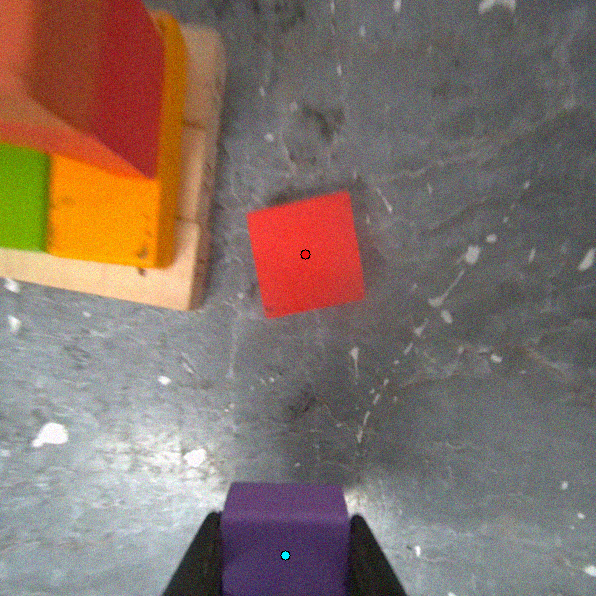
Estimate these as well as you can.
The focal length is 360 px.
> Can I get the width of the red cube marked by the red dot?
3.0 cm
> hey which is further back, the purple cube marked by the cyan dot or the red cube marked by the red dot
The red cube
